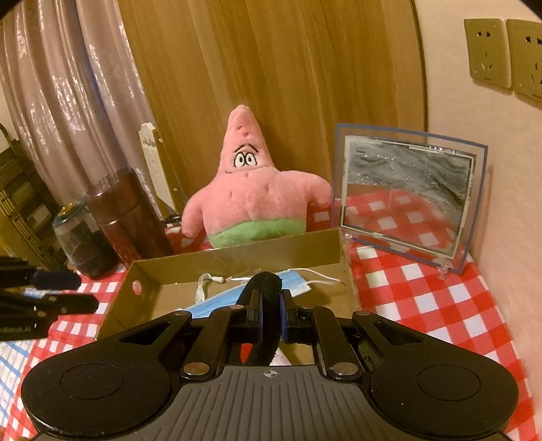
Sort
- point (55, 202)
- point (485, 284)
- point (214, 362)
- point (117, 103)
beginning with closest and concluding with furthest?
point (214, 362), point (485, 284), point (117, 103), point (55, 202)

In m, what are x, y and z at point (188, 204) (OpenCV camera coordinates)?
(-0.134, -0.050, 0.395)

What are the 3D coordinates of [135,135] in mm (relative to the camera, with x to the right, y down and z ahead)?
(-799, -580, 1256)

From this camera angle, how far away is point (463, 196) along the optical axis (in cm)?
24.4

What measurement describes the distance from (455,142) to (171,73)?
0.45 meters

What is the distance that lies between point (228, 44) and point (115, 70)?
1.22 metres

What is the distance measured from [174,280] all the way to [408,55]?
56.0cm

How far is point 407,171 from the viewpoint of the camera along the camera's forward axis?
290mm

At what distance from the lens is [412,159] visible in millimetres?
280

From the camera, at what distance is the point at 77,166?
1353mm

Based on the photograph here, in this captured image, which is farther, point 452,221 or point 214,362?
point 452,221

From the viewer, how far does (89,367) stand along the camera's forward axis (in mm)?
49

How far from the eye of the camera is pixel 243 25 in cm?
30.1

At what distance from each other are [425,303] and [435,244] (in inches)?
3.24

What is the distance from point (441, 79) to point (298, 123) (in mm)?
266

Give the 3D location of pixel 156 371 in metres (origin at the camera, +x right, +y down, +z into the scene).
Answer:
(-0.031, 0.036, 0.056)

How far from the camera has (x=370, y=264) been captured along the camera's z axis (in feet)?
1.14

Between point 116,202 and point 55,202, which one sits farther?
point 55,202

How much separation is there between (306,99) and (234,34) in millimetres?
167

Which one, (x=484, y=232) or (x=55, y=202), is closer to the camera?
(x=484, y=232)

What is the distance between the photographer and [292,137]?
1.396 feet

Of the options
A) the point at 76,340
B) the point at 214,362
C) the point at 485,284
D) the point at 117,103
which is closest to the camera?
the point at 214,362

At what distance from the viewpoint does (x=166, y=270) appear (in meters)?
0.39
